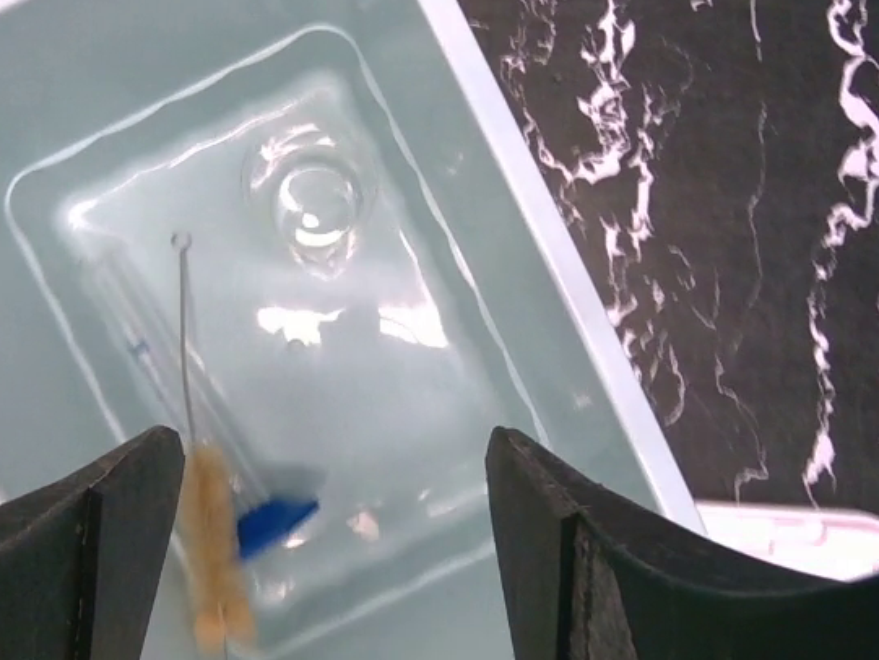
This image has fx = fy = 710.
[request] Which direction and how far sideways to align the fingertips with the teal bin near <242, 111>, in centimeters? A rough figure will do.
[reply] Left: 5 centimeters.
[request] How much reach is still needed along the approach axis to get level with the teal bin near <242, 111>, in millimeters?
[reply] 242 millimeters.
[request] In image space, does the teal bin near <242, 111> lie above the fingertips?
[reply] Yes.
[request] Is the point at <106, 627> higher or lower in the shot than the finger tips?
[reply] Lower.
